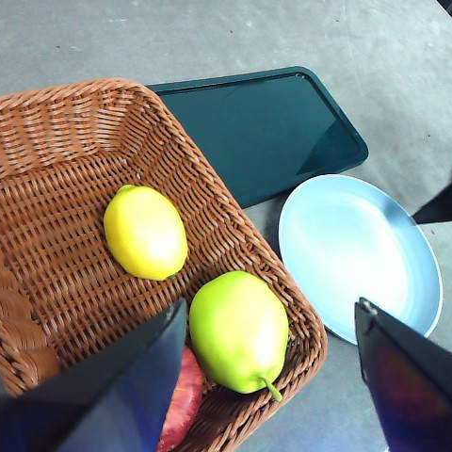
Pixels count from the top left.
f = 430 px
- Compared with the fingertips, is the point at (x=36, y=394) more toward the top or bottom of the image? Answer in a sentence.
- The point at (x=36, y=394) is nearer the bottom of the image than the fingertips.
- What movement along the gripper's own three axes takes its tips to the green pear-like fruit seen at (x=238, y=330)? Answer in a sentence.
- To bring the fingertips to the green pear-like fruit seen at (x=238, y=330), the gripper must move 1 inch left, 3 inches down and 5 inches forward.
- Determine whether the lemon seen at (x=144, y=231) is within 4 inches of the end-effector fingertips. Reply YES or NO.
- NO
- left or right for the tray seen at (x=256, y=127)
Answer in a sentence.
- To grasp the tray seen at (x=256, y=127), the jaws have to slide left.
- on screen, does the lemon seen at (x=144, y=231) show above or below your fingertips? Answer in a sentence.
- The lemon seen at (x=144, y=231) appears above the fingertips in the frame.
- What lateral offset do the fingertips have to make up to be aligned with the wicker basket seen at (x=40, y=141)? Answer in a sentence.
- The off-center distance of the wicker basket seen at (x=40, y=141) from the gripper centerline is 7 inches left.
